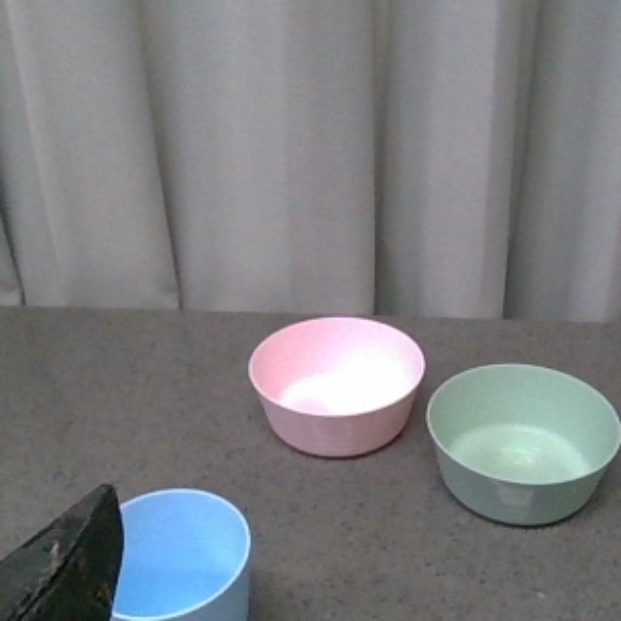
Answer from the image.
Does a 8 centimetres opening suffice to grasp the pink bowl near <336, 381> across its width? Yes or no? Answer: No
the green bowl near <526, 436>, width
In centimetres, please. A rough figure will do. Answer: 12 centimetres
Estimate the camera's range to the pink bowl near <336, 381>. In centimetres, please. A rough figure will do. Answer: 61 centimetres
